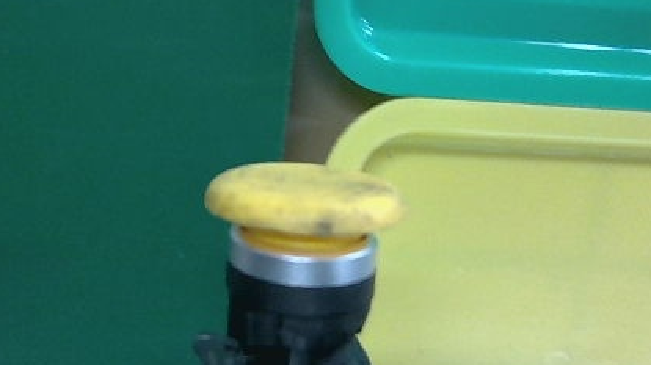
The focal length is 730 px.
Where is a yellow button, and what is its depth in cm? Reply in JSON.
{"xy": [303, 199], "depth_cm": 14.4}
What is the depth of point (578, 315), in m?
0.35
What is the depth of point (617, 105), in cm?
29.8
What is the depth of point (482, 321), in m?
0.34
